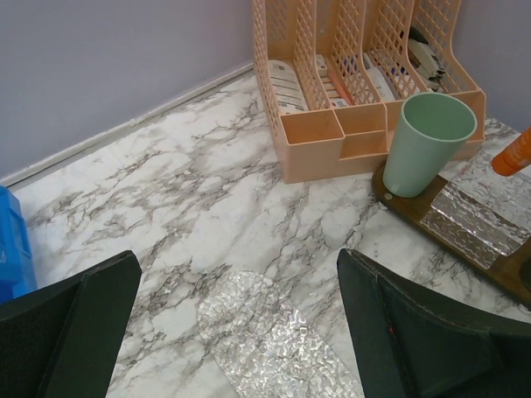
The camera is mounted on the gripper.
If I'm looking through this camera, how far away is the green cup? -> 452mm
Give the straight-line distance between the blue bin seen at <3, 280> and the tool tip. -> 375mm
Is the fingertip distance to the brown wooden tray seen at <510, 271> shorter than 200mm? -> No
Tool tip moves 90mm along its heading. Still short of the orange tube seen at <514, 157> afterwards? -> Yes
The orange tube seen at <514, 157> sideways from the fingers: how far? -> Right by 291mm
